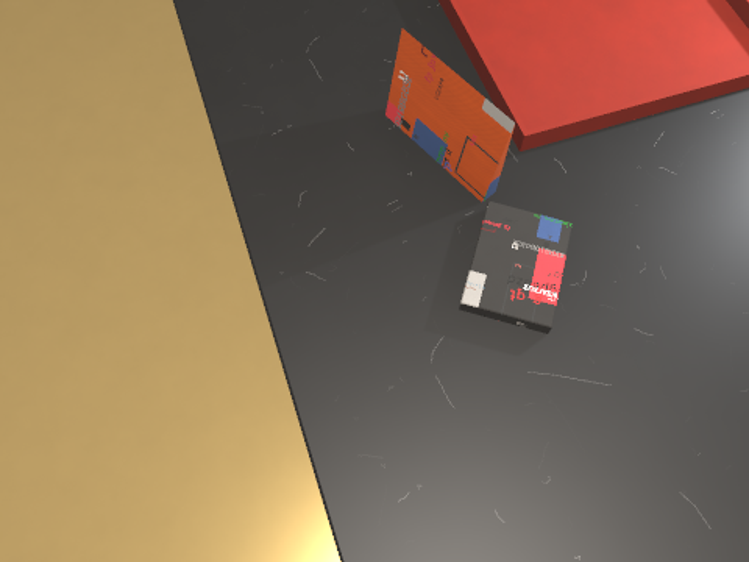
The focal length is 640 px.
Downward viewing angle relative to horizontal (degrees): 64 deg
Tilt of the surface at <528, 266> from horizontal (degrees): 0 deg
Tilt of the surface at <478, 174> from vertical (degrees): 10 deg
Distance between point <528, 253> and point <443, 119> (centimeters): 12 centimetres
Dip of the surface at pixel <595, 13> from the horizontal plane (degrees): 0 deg
